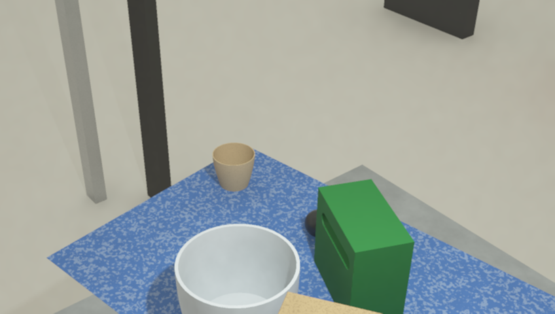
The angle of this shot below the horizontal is 33 degrees.
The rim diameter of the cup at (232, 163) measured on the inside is 6.8 centimeters.
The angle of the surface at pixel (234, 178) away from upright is 11 degrees.
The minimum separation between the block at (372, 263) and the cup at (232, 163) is 19.9 centimeters.
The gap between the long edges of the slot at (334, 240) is 2.1 centimeters.
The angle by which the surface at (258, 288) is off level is 72 degrees.
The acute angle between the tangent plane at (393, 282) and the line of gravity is 0 degrees.
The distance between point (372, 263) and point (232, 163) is 41.3 centimeters.
